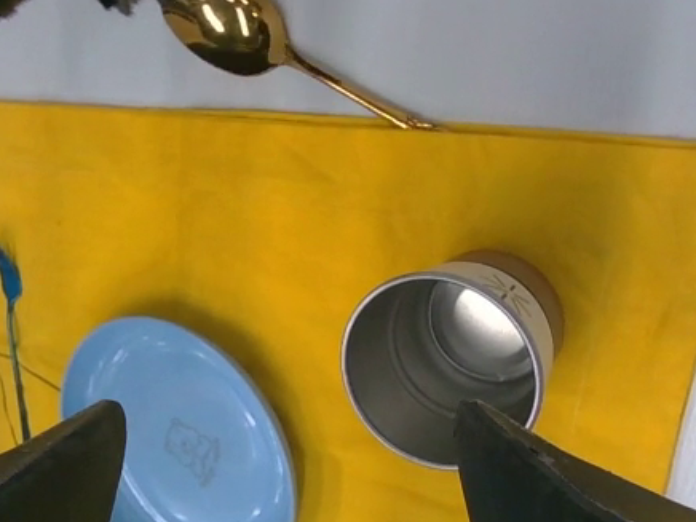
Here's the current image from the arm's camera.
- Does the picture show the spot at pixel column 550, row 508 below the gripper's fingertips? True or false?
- True
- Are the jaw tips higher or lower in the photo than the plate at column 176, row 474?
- Higher
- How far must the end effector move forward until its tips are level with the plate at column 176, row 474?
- 12.3 cm
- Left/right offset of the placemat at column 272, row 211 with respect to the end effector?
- 1.3 cm left
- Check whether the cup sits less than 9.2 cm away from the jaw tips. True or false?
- False
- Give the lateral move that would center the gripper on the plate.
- 8.5 cm left
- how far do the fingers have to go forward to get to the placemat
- 19.0 cm
